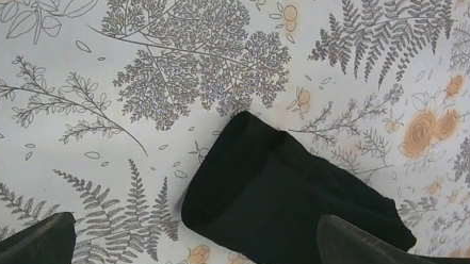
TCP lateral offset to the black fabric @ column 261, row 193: right by 4.3 cm
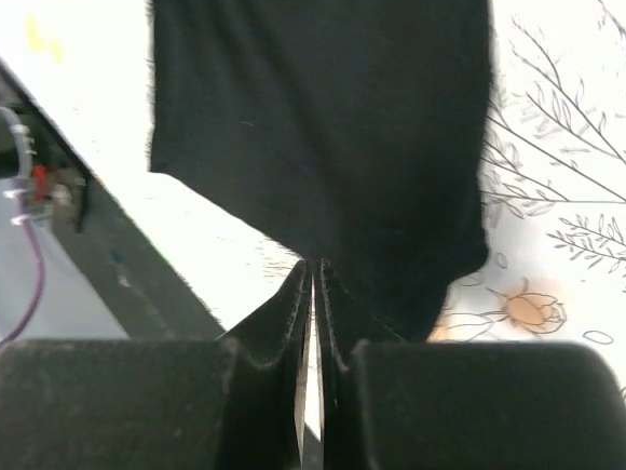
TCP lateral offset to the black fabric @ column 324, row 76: right by 0.4 cm
